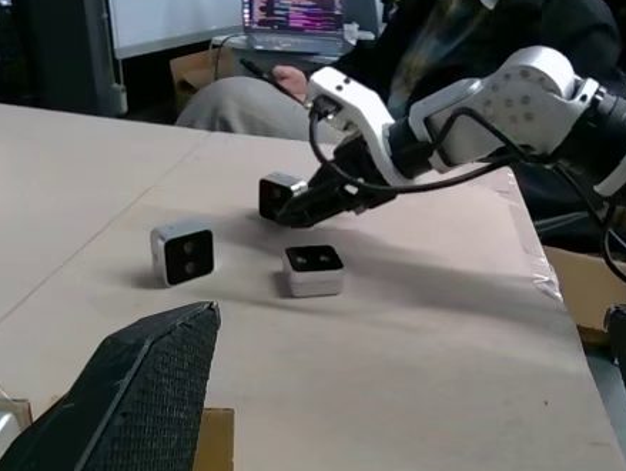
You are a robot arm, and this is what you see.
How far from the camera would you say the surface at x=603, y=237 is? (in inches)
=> 16.3 inches
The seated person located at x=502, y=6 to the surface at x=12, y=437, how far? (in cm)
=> 97.9 centimeters
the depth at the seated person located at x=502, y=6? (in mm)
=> 964 millimeters
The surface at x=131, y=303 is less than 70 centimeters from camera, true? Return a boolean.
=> true
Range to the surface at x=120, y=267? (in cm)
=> 43.5 centimeters
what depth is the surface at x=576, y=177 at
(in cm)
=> 39.3 centimeters
